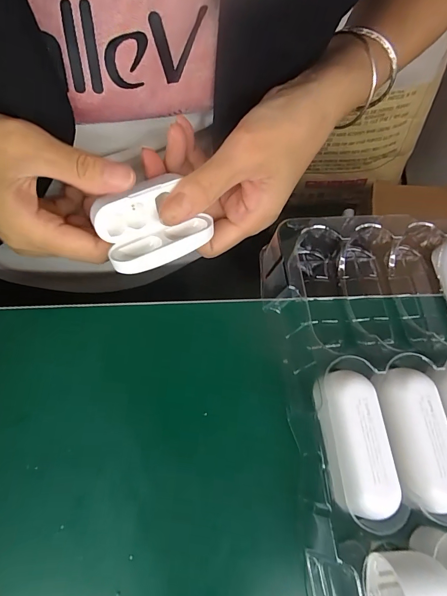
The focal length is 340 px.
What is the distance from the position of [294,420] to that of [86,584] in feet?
0.39

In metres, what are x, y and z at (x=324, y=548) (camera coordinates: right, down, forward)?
(0.044, 0.111, 0.154)

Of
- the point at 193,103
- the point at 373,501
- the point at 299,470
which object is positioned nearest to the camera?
the point at 373,501

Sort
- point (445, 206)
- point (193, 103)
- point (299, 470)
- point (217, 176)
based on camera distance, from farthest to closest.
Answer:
point (445, 206) → point (193, 103) → point (217, 176) → point (299, 470)

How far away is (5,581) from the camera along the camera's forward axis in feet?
0.48

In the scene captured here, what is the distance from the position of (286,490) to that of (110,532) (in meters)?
0.09

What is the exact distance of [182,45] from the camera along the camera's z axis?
185 mm

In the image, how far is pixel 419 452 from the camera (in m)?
0.16

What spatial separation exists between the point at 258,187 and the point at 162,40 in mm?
91

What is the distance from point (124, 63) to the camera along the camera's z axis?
180 millimetres

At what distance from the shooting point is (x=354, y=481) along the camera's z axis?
0.487 ft

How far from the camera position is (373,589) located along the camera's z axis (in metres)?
0.14

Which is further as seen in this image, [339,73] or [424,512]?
[339,73]

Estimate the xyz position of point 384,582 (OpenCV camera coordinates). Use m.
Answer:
(0.063, 0.112, 0.138)

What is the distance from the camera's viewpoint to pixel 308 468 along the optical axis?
170mm

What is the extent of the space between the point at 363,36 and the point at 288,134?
10.4cm

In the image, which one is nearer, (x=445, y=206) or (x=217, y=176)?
(x=217, y=176)

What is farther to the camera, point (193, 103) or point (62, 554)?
point (193, 103)

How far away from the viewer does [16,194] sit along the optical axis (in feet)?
0.59

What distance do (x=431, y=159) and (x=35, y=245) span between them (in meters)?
0.92

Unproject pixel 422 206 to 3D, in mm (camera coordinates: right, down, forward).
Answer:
(442, -206, 793)

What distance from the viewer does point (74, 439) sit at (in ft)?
0.58

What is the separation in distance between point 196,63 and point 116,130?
0.257 ft
